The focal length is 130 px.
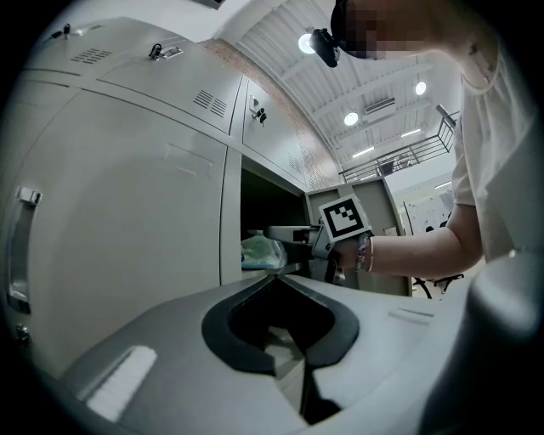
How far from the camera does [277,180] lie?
313mm

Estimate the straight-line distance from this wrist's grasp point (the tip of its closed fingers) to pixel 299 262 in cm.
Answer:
27.5

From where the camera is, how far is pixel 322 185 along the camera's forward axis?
2.206m

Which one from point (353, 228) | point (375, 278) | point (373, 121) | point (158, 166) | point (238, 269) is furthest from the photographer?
point (373, 121)

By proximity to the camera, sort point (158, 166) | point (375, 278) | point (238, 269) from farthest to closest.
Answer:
1. point (375, 278)
2. point (238, 269)
3. point (158, 166)

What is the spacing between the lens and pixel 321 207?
209mm

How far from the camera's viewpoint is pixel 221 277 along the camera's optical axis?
138mm

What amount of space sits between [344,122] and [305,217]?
5091 millimetres

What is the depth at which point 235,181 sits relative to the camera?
7.65 inches

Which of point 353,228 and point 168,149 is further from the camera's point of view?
point 353,228

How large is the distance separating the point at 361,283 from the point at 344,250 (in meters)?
0.179

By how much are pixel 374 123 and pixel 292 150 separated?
17.886 ft

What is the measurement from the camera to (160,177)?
111mm

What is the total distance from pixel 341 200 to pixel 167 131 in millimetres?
278

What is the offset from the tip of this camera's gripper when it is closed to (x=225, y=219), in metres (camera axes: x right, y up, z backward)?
(-0.070, 0.049, -0.054)

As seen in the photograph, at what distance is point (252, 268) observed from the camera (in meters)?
0.274

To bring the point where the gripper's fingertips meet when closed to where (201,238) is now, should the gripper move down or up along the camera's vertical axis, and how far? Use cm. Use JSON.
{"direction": "up", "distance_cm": 2.8}

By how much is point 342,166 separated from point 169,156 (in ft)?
19.744

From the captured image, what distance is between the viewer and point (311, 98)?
2941 mm

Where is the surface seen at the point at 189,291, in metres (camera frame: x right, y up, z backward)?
(-0.085, -0.077, -0.105)

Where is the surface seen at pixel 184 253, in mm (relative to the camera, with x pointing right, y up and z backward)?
(-91, -39, -115)

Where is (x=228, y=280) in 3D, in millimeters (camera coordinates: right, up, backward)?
(-54, -79, -143)

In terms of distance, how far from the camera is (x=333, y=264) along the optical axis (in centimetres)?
20.5

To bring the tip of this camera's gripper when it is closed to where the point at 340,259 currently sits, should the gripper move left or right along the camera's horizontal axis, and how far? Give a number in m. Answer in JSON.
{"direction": "right", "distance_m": 0.111}

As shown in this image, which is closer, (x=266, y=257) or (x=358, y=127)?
(x=266, y=257)

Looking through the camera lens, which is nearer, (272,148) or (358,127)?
(272,148)

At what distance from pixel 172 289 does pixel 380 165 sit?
5.571 m
